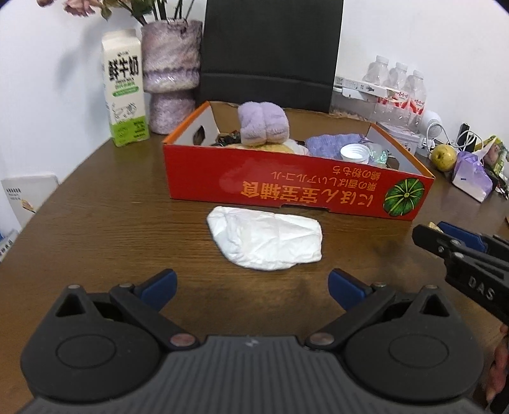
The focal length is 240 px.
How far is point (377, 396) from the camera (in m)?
0.036
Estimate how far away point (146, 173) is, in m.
0.320
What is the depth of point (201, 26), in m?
0.340
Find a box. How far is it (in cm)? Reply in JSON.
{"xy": [286, 191], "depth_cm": 25.5}
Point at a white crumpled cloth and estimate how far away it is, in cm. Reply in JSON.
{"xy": [266, 237], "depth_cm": 21.7}
